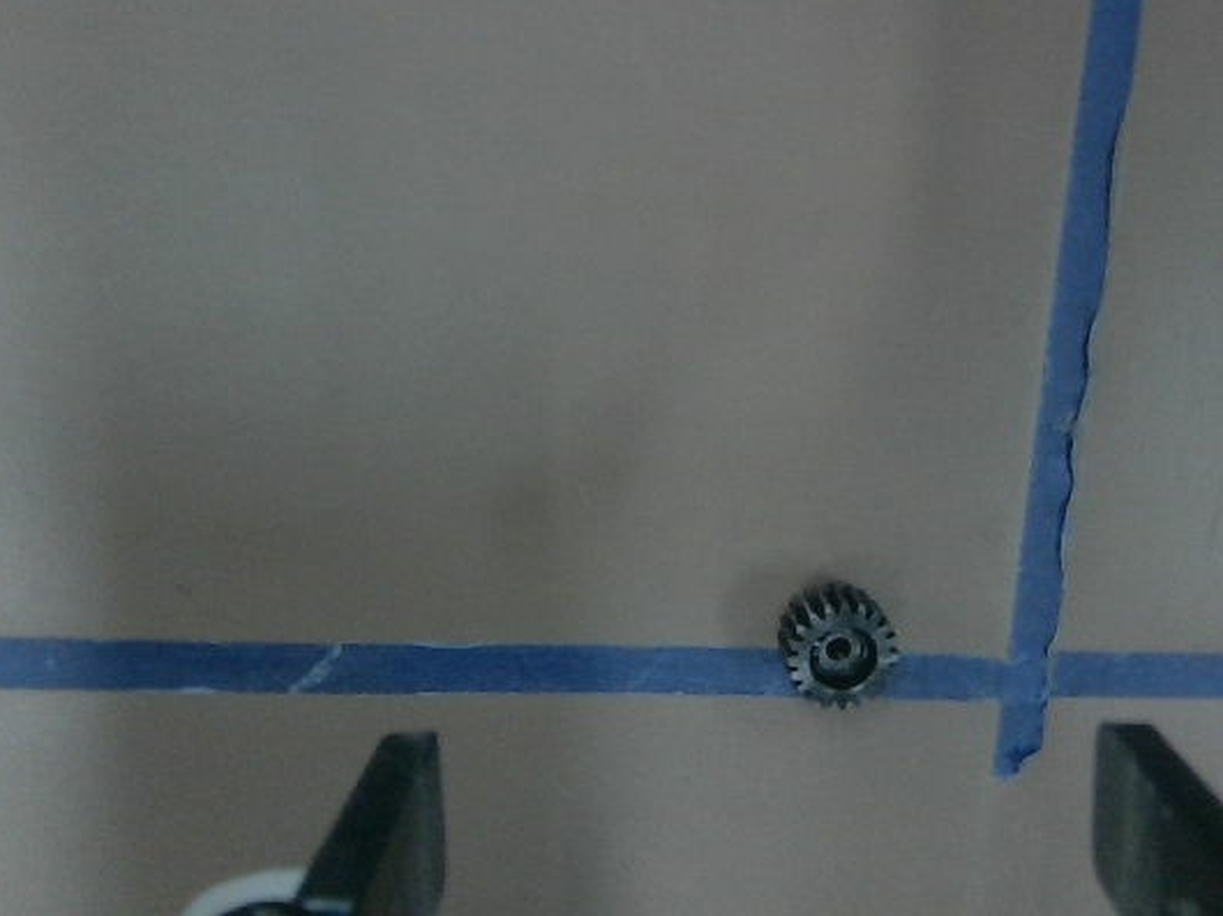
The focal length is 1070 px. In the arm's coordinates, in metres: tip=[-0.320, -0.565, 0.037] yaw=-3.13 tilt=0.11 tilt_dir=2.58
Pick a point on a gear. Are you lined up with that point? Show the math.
Gear: pixel (836, 640)
Going straight down, the gripper lands at: (722, 630)
Gap right in the picture ≈ 0.021 m
Gap up in the picture ≈ -0.002 m
Picture right, in the arm's axes = (cos(yaw), sin(yaw)) = (cos(-3.13), sin(-3.13)) = (-1.000, -0.012)
Picture up, in the arm's axes = (-sin(yaw), cos(yaw)) = (0.012, -1.000)
Move = gap right × picture right + gap up × picture up = 0.021 × (-1.000, -0.012) + (-0.002) × (0.012, -1.000) = (-0.021, 0.002) m
Target = tip + move = (-0.320, -0.565) + (-0.021, 0.002) = (-0.341, -0.563) m
Length of the move = √((-0.021)² + 0.002²) = 0.021 m
Lined up (within 0.02 m)? 0.021 ≥ 0.02, so no
